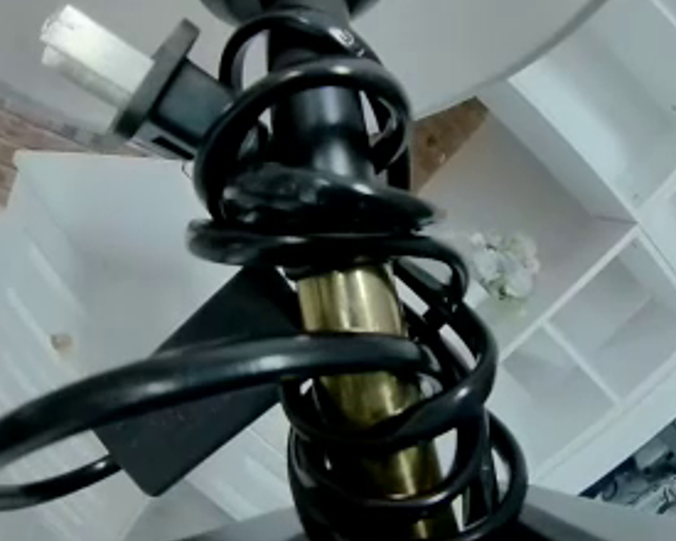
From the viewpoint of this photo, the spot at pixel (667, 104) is 603 mm away.
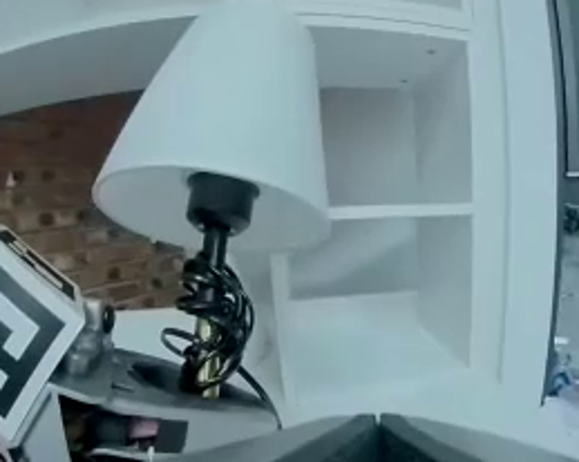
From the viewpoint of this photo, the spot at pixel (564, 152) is 670 mm away.
